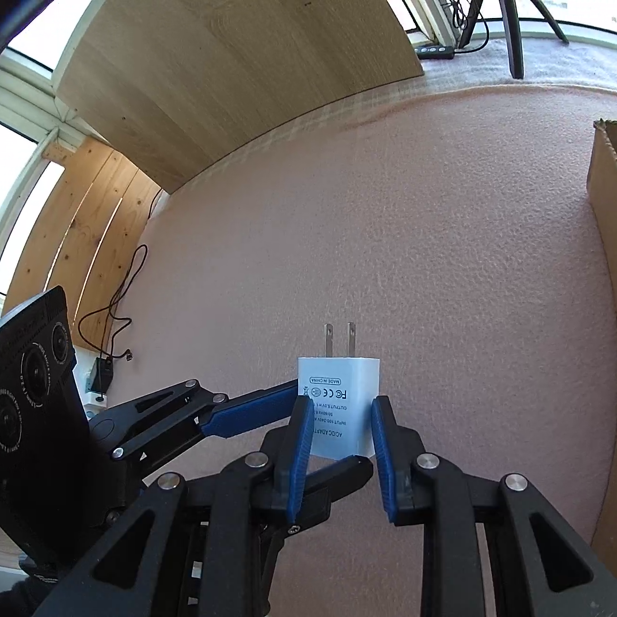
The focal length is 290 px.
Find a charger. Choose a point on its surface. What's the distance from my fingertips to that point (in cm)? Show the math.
Where the fingertips would meet: pixel (343, 410), depth ≈ 12.9 cm
Charger: pixel (343, 386), depth ≈ 12.3 cm
Forward = object depth - fingertip depth = 12.3 - 12.9 = -0.6 cm
Right of the fingertips ≈ 0.0 cm
Down from the fingertips ≈ -1.2 cm
Total distance = √(forward² + right² + down²) = √((-0.6)² + 0.0² + (-1.2)²) = 1.3 cm
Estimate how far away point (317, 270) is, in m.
0.235
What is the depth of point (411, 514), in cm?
6.5
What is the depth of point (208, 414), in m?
0.130
